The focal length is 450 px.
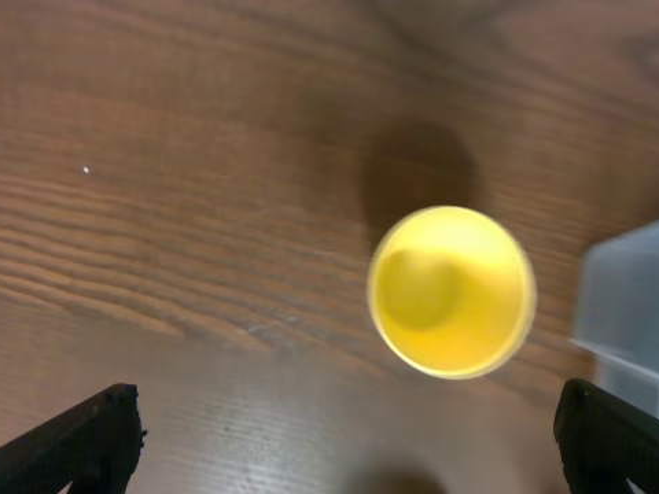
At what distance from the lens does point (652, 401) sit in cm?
19.9

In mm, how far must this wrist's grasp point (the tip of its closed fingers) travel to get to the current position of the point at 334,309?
194

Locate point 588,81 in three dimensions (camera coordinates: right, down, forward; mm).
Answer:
(179, -115, 303)

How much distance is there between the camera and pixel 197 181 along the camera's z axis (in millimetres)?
299

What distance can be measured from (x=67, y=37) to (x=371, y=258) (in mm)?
260

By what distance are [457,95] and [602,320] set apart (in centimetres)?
17.1

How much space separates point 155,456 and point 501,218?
270 mm

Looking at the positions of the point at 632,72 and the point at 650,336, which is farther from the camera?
the point at 632,72

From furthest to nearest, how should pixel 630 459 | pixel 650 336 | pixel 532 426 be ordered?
pixel 650 336 > pixel 532 426 > pixel 630 459

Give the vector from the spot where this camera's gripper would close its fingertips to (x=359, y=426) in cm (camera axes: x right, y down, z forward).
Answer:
(1.8, 7.9, 18.5)

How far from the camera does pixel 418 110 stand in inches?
11.90

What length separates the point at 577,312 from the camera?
0.286 metres

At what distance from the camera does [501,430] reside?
0.914 feet

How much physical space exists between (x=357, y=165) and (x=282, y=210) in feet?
0.193

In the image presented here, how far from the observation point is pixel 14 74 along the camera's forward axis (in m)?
0.309

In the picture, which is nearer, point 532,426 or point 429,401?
point 532,426

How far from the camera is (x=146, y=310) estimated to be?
29.0cm

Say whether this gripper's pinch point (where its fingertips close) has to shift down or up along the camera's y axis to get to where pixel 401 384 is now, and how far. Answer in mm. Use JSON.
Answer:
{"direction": "down", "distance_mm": 54}

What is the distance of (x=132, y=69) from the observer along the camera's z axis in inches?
12.12

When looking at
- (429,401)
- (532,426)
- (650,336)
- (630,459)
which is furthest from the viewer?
(429,401)

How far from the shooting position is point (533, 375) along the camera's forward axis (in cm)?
28.2

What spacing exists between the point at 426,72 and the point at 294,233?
5.66 inches

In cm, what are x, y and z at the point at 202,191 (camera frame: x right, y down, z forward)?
(-8.4, -3.7, 29.8)

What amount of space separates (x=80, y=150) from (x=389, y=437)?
27.8cm

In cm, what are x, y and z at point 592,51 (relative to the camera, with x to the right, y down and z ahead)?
(18.4, -13.7, 30.5)

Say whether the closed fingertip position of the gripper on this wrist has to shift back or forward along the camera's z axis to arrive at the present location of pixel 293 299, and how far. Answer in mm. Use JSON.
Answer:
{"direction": "forward", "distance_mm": 194}
